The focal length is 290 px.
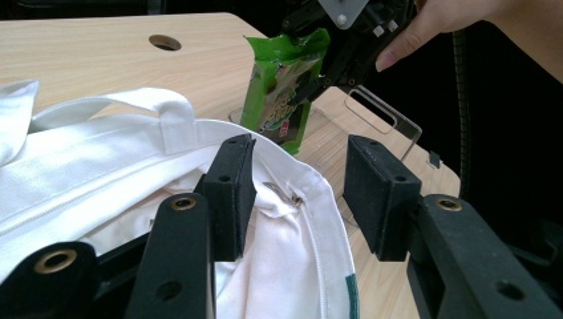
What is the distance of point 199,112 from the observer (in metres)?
0.376

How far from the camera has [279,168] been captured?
226 millimetres

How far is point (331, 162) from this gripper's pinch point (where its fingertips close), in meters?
0.306

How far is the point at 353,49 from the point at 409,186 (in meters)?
0.186

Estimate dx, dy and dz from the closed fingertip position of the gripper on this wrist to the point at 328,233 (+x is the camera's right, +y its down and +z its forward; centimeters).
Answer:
(2.3, 5.0, 9.1)

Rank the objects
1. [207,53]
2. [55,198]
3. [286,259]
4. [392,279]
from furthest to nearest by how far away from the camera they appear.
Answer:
[207,53]
[392,279]
[286,259]
[55,198]

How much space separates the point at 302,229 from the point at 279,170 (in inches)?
1.89

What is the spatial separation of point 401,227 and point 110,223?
0.219 metres

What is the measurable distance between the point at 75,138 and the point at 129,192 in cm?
4.7

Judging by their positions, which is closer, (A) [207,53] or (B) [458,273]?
(B) [458,273]

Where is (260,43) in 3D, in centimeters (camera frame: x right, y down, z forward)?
(-1.8, -9.9, 24.4)

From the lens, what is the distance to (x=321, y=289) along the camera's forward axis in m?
0.192

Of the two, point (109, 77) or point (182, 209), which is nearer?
point (182, 209)

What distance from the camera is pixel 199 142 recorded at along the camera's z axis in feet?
0.721

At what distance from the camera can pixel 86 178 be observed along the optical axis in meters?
0.181

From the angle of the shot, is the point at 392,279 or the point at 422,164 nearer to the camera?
the point at 392,279

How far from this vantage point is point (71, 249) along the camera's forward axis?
6.1 centimetres

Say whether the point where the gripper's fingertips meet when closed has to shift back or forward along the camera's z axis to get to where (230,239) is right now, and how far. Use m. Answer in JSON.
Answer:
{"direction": "back", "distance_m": 0.029}

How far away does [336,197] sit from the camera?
365 mm

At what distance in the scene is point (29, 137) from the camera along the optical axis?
0.174m

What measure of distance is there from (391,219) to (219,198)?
0.049 m

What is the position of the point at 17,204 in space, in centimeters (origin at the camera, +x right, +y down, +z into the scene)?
(-14.6, 2.4, 15.8)

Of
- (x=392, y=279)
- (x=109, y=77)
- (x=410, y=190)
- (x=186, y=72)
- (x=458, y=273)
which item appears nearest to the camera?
(x=458, y=273)

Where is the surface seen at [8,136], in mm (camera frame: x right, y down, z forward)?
(-156, -13, 164)

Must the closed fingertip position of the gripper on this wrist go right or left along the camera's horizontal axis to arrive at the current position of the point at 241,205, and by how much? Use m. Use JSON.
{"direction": "left", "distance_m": 0.022}

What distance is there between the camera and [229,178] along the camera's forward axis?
3.21 inches
